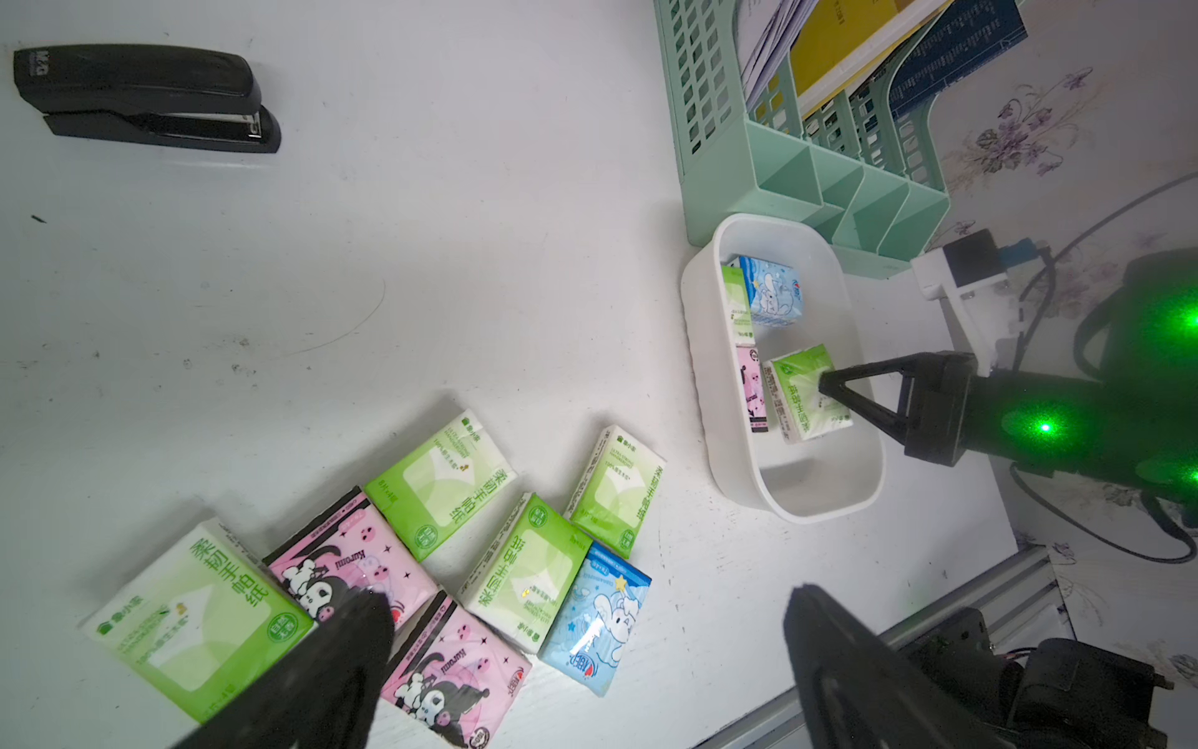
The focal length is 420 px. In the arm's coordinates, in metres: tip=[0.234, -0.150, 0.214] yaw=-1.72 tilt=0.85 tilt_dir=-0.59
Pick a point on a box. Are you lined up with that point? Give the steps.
Box: at (430, 492)
Spot straight below the gripper: (454, 535)
Gap right in the image ≈ -0.020 m
Gap up in the image ≈ 0.025 m
Image right, in the arm's axes = (cos(yaw), sin(yaw)) = (cos(-1.72), sin(-1.72)) = (-0.149, -0.989)
Image up, in the arm's axes = (-sin(yaw), cos(yaw)) = (0.989, -0.149)
Move = gap right × image right + gap up × image up = -0.020 × (-0.149, -0.989) + 0.025 × (0.989, -0.149) = (0.028, 0.016) m
Goal = tip + move = (0.234, -0.150) + (0.028, 0.016) = (0.262, -0.134) m
Length of the move = √(0.028² + 0.016²) = 0.032 m
Lined up (within 0.02 m)? 0.032 ≥ 0.02, so no
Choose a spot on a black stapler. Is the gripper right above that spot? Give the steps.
Black stapler: at (181, 97)
Spot straight below the gripper: (454, 535)
Gap right in the image ≈ -0.170 m
Gap up in the image ≈ 0.222 m
Image right, in the arm's axes = (cos(yaw), sin(yaw)) = (cos(-1.72), sin(-1.72)) = (-0.149, -0.989)
Image up, in the arm's axes = (-sin(yaw), cos(yaw)) = (0.989, -0.149)
Move = gap right × image right + gap up × image up = -0.170 × (-0.149, -0.989) + 0.222 × (0.989, -0.149) = (0.245, 0.135) m
Goal = tip + move = (0.234, -0.150) + (0.245, 0.135) = (0.479, -0.015) m
Length of the move = √(0.245² + 0.135²) = 0.280 m
Lined up (within 0.02 m)? 0.280 ≥ 0.02, so no
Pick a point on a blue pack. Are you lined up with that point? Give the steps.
Blue pack: at (593, 628)
Spot straight below the gripper: (454, 535)
Gap right in the image ≈ 0.087 m
Gap up in the image ≈ -0.054 m
Image right, in the arm's axes = (cos(yaw), sin(yaw)) = (cos(-1.72), sin(-1.72)) = (-0.149, -0.989)
Image up, in the arm's axes = (-sin(yaw), cos(yaw)) = (0.989, -0.149)
Move = gap right × image right + gap up × image up = 0.087 × (-0.149, -0.989) + (-0.054) × (0.989, -0.149) = (-0.066, -0.078) m
Goal = tip + move = (0.234, -0.150) + (-0.066, -0.078) = (0.168, -0.228) m
Length of the move = √((-0.066)² + (-0.078)²) = 0.102 m
Lined up (within 0.02 m)? 0.102 ≥ 0.02, so no
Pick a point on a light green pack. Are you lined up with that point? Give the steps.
Light green pack: at (201, 622)
Spot straight below the gripper: (454, 535)
Gap right in the image ≈ -0.116 m
Gap up in the image ≈ -0.031 m
Image right, in the arm's axes = (cos(yaw), sin(yaw)) = (cos(-1.72), sin(-1.72)) = (-0.149, -0.989)
Image up, in the arm's axes = (-sin(yaw), cos(yaw)) = (0.989, -0.149)
Move = gap right × image right + gap up × image up = -0.116 × (-0.149, -0.989) + (-0.031) × (0.989, -0.149) = (-0.013, 0.119) m
Goal = tip + move = (0.234, -0.150) + (-0.013, 0.119) = (0.221, -0.031) m
Length of the move = √((-0.013)² + 0.119²) = 0.120 m
Lined up (within 0.02 m)? 0.120 ≥ 0.02, so no
